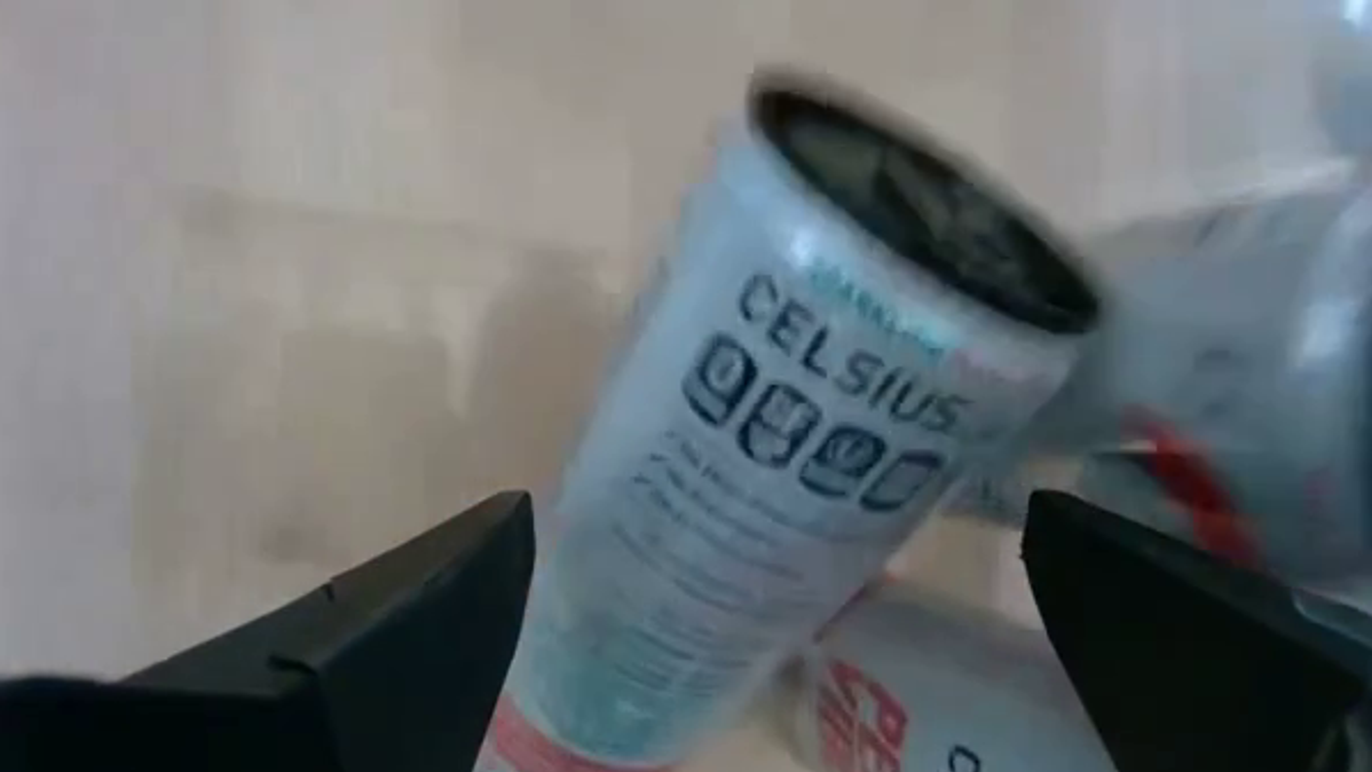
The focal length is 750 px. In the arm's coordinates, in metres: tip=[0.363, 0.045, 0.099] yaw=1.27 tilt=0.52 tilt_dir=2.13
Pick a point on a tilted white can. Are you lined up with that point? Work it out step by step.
Tilted white can: pixel (786, 461)
Spot straight below the gripper: (785, 533)
Gap right in the picture ≈ -0.006 m
Gap up in the picture ≈ 0.012 m
Picture right, in the arm's axes = (cos(yaw), sin(yaw)) = (cos(1.27), sin(1.27)) = (0.296, 0.955)
Picture up, in the arm's axes = (-sin(yaw), cos(yaw)) = (-0.955, 0.296)
Move = gap right × picture right + gap up × picture up = -0.006 × (0.296, 0.955) + 0.012 × (-0.955, 0.296) = (-0.013, -0.002) m
New position = tip + move = (0.363, 0.045) + (-0.013, -0.002) = (0.350, 0.043) m
Distance to move = √((-0.013)² + (-0.002)²) = 0.013 m
Lined up (within 0.02 m)? 0.013 < 0.02, so yes
